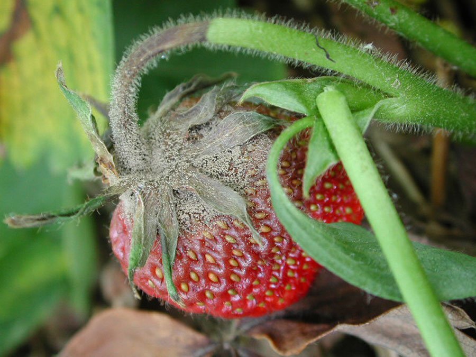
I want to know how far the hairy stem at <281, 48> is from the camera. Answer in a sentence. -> The distance from the camera to the hairy stem at <281, 48> comes out to 3.7in.
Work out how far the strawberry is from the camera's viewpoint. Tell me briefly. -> The strawberry is at a depth of 3.8in.
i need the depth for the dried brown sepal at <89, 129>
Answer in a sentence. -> The range from the camera to the dried brown sepal at <89, 129> is 3.6in.
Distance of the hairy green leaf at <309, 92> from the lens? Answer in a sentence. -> From the lens, the hairy green leaf at <309, 92> is about 3.5in away.
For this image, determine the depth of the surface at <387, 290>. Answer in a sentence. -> The picture puts the surface at <387, 290> at a depth of 3.2in.
